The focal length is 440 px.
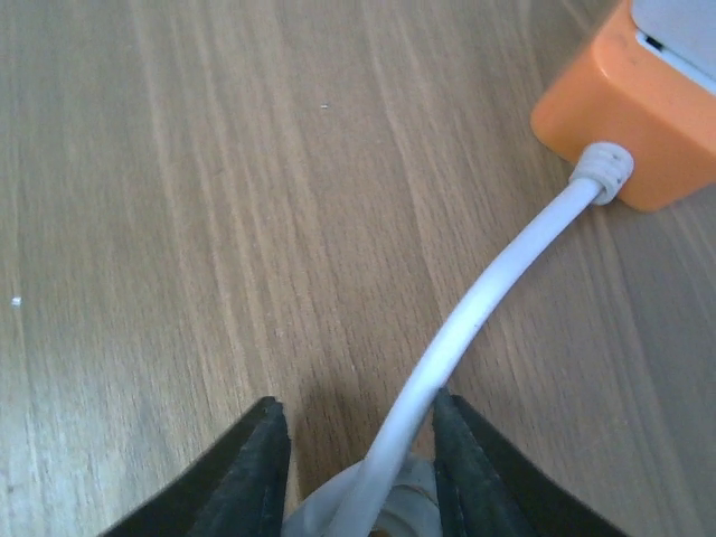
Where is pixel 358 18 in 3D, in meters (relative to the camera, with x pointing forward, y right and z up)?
(0.134, 0.000, 0.078)

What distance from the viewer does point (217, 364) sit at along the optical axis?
0.11 metres

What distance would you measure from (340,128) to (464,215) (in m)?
0.04

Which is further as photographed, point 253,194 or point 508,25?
point 508,25

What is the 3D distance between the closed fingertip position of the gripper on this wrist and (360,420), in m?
0.01

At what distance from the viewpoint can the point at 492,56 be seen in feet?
0.45

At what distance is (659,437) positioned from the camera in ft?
0.38

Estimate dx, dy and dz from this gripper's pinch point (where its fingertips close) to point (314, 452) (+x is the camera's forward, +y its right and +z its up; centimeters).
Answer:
(1.1, -1.1, -1.2)

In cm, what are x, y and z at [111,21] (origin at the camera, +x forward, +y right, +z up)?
(12.5, -7.2, 7.2)

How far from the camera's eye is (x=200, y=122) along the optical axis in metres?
0.12

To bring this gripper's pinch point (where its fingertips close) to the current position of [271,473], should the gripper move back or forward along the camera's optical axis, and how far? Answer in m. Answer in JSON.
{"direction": "back", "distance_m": 0.021}

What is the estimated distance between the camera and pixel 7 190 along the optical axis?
112 mm

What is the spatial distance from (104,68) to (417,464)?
13.3 cm

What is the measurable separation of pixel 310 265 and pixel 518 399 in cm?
6.5

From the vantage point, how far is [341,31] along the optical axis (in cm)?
13.2

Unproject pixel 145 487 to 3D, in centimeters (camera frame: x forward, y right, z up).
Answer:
(10.1, -5.0, -5.1)

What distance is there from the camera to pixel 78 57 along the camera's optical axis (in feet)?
0.40

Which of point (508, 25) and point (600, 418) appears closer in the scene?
point (600, 418)

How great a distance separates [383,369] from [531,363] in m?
0.04

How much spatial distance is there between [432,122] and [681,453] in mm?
114

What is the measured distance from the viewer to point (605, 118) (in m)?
0.11

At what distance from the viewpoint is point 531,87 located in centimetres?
13.6

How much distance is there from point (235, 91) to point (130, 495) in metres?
0.11

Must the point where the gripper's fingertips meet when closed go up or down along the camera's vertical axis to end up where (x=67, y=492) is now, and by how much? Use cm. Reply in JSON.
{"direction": "down", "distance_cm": 1.8}

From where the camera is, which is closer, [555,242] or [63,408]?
[63,408]
